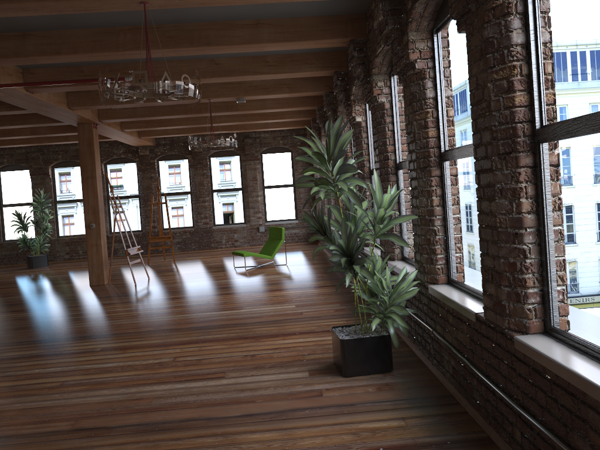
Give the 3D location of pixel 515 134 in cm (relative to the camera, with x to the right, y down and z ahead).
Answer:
(110, -34, 265)

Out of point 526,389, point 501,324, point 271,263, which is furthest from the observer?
point 271,263

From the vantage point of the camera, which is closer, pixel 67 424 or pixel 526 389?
pixel 526 389

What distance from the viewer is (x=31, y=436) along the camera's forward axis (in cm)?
346

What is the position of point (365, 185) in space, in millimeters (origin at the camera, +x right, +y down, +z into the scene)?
(506, -121, 4021)

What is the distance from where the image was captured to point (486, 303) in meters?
2.99

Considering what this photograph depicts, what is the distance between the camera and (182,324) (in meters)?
6.27

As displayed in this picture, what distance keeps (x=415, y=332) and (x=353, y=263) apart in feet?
3.41

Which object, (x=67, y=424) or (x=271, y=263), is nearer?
(x=67, y=424)

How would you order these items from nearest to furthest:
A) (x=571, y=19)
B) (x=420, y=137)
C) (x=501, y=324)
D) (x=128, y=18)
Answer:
1. (x=571, y=19)
2. (x=501, y=324)
3. (x=420, y=137)
4. (x=128, y=18)

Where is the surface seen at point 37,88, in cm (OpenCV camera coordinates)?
(-349, -150, 691)

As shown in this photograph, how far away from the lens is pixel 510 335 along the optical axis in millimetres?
2715

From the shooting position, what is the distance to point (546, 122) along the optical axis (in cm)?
257

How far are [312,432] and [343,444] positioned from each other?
0.83 feet

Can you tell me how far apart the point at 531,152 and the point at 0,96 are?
22.7 ft

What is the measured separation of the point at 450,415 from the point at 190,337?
10.4ft

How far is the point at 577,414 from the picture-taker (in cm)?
215

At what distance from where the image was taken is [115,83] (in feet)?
12.7

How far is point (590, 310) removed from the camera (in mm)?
2283

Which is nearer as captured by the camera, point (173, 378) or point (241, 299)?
point (173, 378)

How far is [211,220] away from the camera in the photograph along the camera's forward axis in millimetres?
14822

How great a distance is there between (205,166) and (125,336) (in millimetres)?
9185

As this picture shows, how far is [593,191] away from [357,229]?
2051mm
